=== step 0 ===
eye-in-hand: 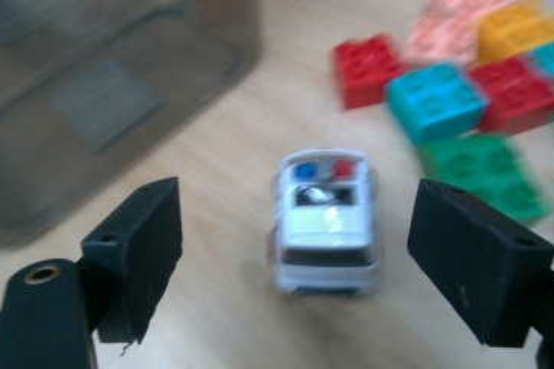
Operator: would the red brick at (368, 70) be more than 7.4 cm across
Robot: no
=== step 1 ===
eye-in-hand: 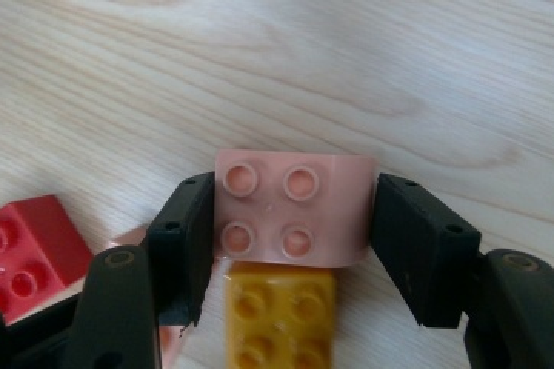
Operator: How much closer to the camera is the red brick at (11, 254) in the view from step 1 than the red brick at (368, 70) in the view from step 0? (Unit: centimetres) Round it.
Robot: 6 cm
